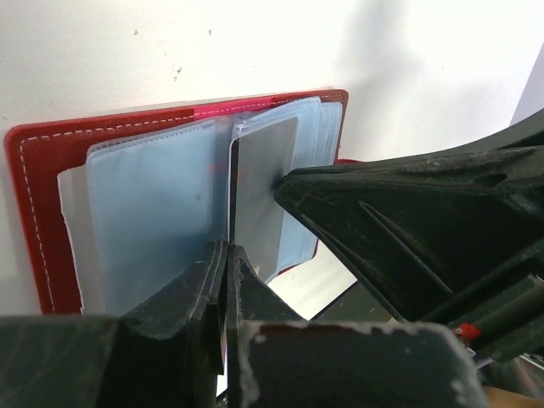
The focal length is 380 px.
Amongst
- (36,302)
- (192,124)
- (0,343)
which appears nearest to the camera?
(0,343)

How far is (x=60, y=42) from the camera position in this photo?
9.0 cm

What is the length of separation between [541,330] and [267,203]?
0.365 feet

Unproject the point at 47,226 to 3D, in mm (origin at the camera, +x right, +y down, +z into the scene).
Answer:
(-64, 7, 102)

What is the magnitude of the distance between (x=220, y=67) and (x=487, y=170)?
101 mm

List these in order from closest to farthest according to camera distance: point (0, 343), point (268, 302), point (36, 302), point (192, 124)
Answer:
1. point (0, 343)
2. point (268, 302)
3. point (36, 302)
4. point (192, 124)

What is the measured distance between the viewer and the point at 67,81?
95 mm

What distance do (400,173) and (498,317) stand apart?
62 mm

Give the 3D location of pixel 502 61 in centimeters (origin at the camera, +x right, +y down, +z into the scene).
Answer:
(25.8, -16.0, 44.4)

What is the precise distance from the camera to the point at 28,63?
86 mm

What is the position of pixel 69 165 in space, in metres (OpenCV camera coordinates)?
(-0.057, -0.011, 0.101)

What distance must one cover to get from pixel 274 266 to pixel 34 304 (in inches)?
4.86

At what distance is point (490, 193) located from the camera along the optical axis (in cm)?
13.0

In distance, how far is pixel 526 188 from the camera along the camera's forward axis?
12.4 centimetres

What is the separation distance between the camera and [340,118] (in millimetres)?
204

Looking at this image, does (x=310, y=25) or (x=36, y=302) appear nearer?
(x=36, y=302)

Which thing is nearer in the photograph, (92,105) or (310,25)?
(92,105)

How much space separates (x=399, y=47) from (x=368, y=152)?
0.07 metres

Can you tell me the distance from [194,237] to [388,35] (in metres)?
0.16

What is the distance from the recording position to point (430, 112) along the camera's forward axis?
322 mm

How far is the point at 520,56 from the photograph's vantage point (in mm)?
500

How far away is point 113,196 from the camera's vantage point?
113mm

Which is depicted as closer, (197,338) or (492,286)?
(197,338)
